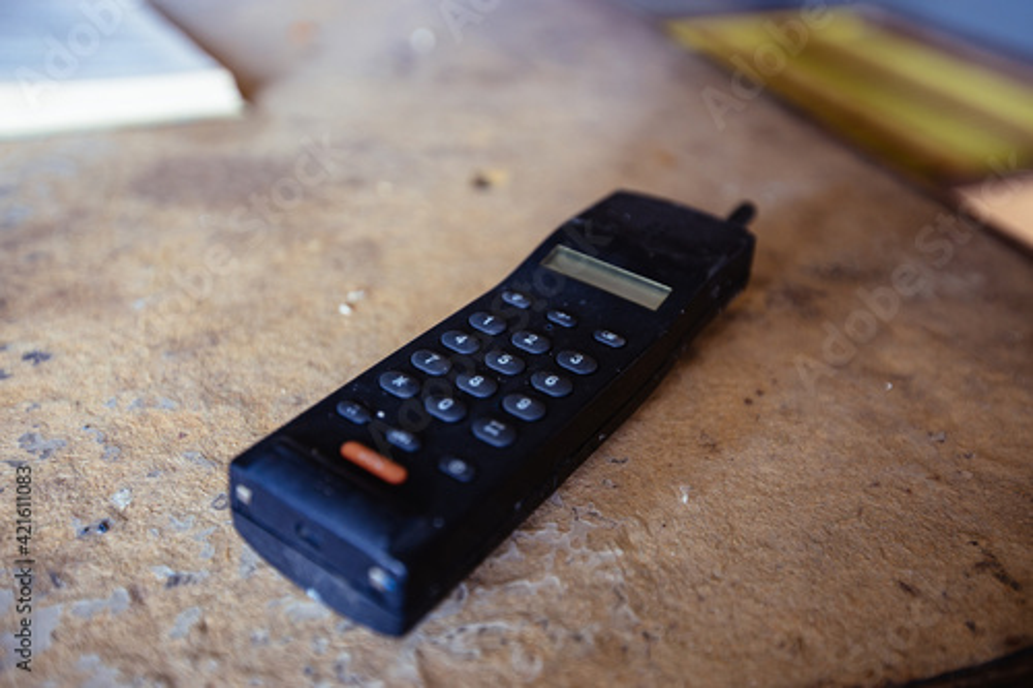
Edge to edge, the phone keypad seen at (480, 383) spans 0.04 m.
Edge to edge, the rectangular black handset seen at (486, 412) spans 0.06 m.
The span of the lcd screen seen at (606, 277) along its longest direction is 0.04 m.
